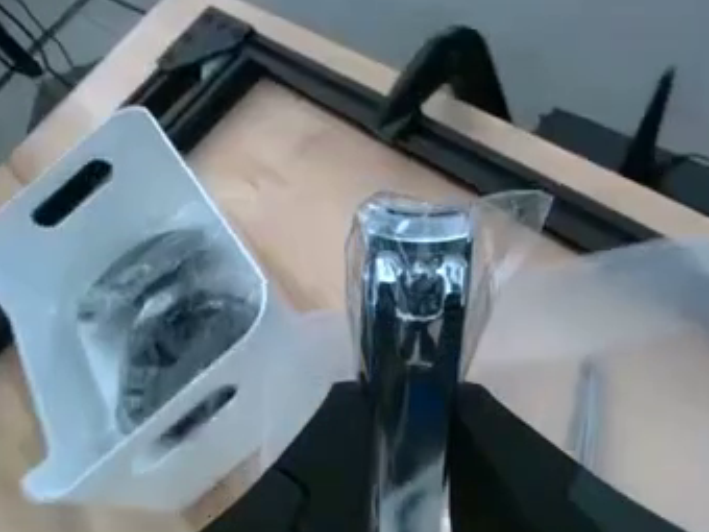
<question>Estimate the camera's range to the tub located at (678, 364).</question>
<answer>It's roughly 27.2 cm from the lens.</answer>
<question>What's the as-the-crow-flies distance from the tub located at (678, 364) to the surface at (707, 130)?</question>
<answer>Roughly 112.7 cm in a straight line.</answer>
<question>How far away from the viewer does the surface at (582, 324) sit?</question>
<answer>The depth is 29.0 cm.</answer>
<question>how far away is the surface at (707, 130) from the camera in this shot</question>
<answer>Roughly 123.7 cm from the viewpoint.</answer>
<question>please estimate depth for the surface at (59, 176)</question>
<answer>The depth is 39.5 cm.</answer>
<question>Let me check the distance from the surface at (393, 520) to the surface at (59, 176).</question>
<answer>Around 35.5 cm, point to point.</answer>
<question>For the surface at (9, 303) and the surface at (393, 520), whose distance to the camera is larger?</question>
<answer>I'd go with the surface at (9, 303).</answer>
